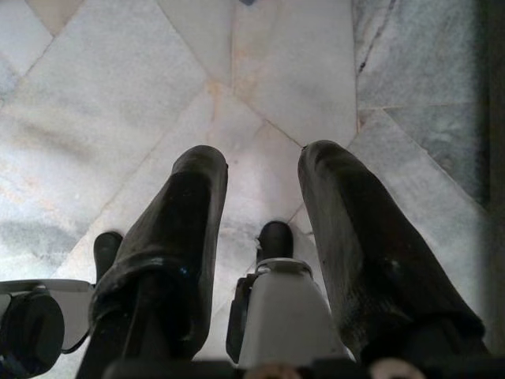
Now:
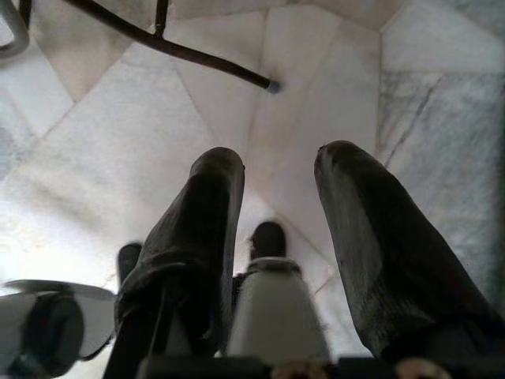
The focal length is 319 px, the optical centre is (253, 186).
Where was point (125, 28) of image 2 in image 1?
out of view
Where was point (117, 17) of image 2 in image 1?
out of view
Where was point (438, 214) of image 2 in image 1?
[421, 103]
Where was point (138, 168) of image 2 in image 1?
[123, 93]
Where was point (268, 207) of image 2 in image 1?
[255, 115]
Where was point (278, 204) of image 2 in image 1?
[264, 110]
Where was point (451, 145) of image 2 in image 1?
[426, 35]
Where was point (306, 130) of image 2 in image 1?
[284, 36]
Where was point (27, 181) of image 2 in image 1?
[13, 120]
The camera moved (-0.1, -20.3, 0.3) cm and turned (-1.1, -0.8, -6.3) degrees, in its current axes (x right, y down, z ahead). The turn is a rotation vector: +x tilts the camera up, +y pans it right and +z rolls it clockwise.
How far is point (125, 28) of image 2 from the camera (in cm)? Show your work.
Match in image 1: out of view, so can't triangulate
Depth ~ 47.9 cm
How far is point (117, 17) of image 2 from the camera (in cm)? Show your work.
Match in image 1: out of view, so can't triangulate
Depth ~ 46.7 cm
